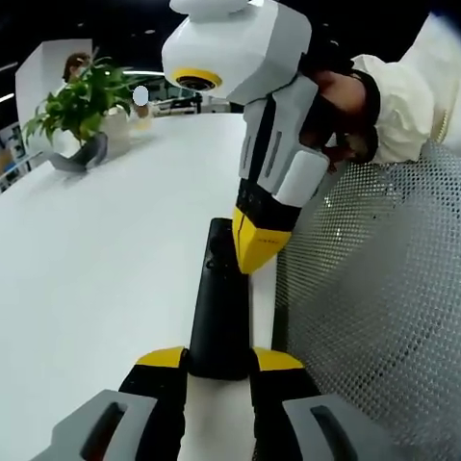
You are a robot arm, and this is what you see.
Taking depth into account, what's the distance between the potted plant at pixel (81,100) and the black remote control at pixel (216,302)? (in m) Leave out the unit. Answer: 0.580
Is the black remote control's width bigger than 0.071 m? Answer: no
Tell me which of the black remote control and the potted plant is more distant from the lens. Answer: potted plant
